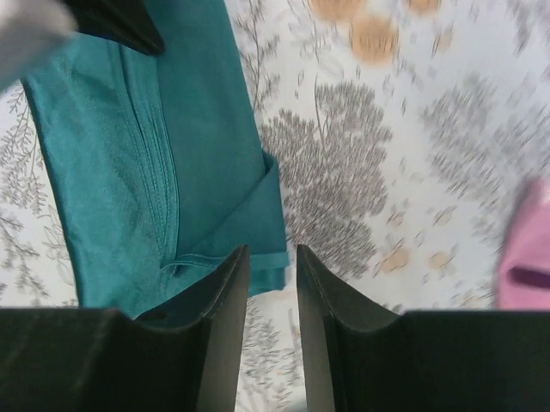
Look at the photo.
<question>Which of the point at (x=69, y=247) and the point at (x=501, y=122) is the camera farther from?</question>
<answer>the point at (x=69, y=247)</answer>
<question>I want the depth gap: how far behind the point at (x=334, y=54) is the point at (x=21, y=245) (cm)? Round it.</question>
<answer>4 cm</answer>
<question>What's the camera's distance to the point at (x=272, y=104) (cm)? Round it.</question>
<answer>23 cm</answer>
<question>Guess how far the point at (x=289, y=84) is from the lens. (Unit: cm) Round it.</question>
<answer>22 cm</answer>
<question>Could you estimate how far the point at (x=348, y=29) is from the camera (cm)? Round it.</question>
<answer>22 cm</answer>
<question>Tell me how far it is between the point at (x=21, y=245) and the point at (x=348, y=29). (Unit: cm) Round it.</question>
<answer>29 cm</answer>
